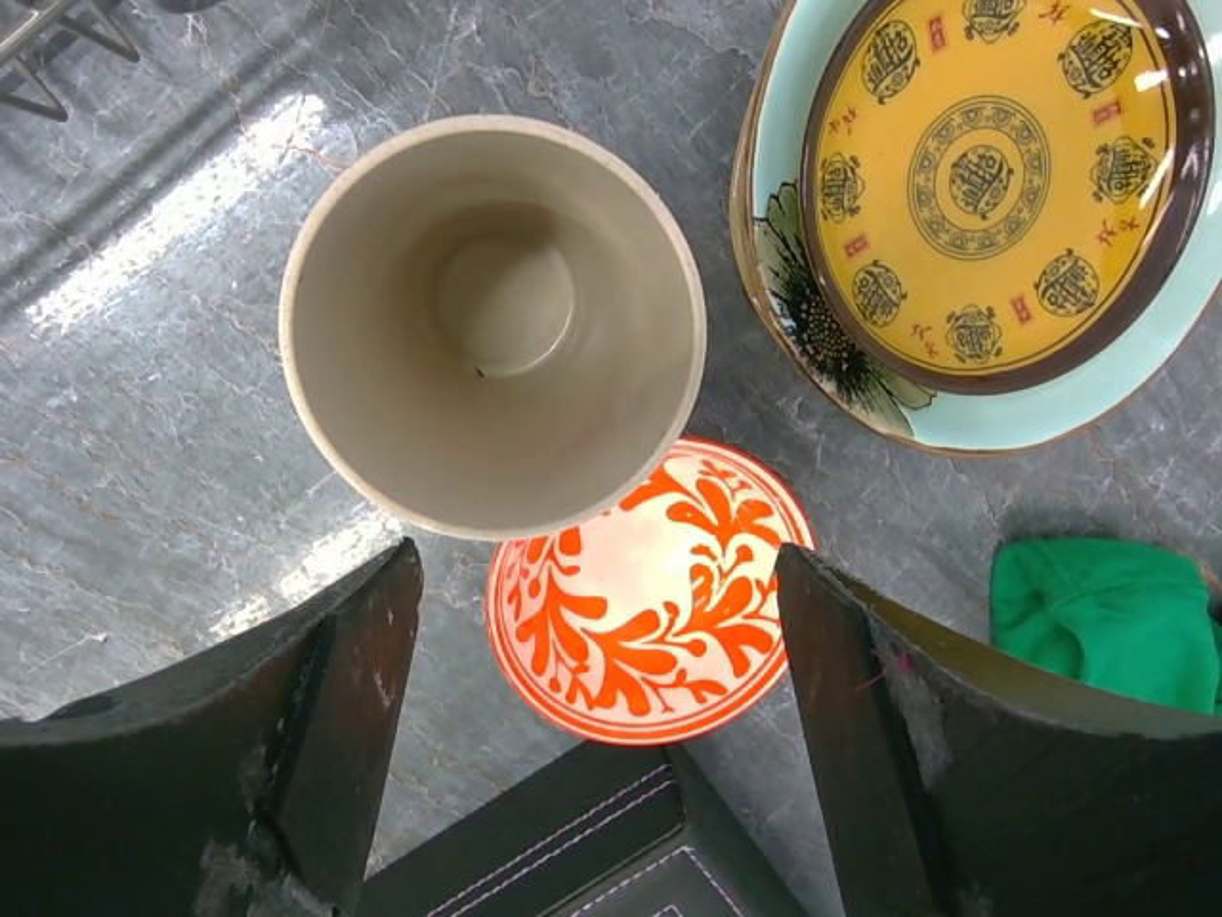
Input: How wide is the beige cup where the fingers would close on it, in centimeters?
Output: 8.6
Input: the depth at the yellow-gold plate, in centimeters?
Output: 26.3
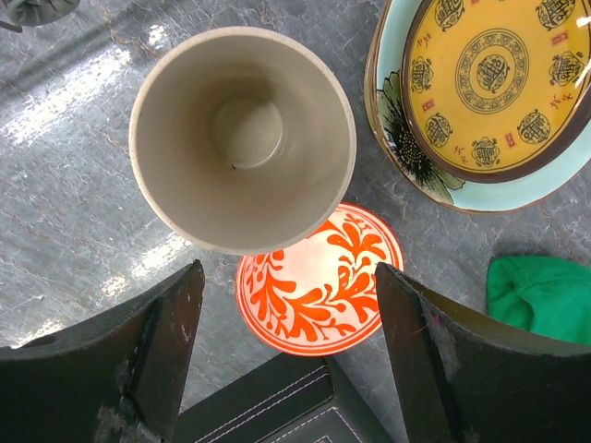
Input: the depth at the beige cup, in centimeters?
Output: 25.8
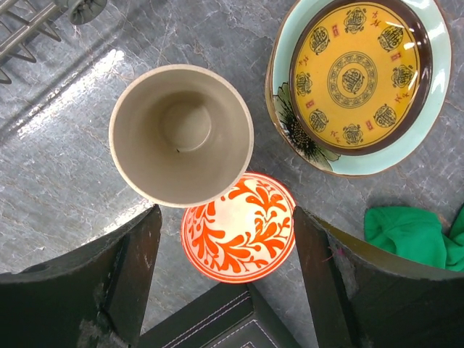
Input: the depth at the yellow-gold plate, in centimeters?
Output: 28.4
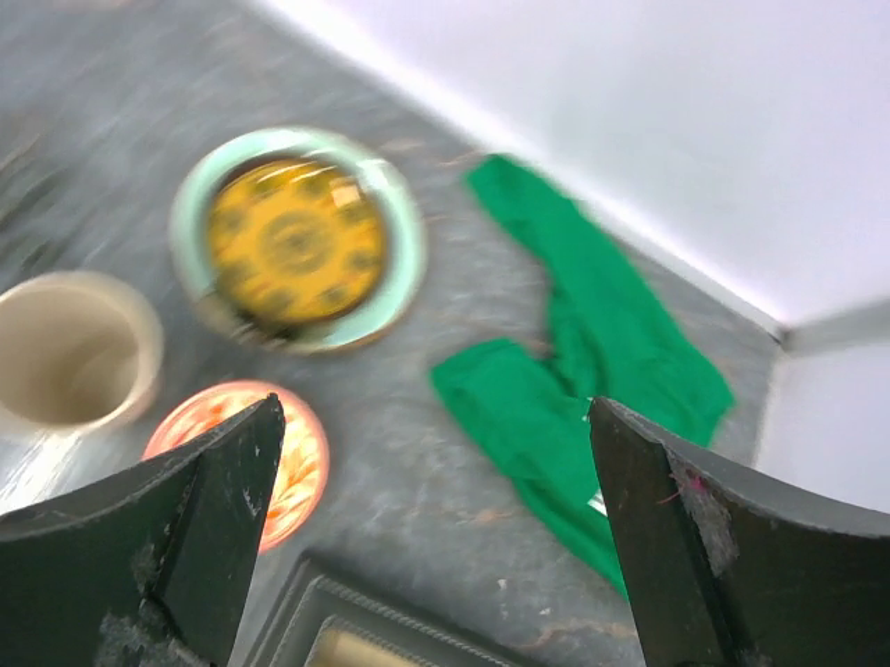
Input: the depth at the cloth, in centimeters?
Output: 46.4
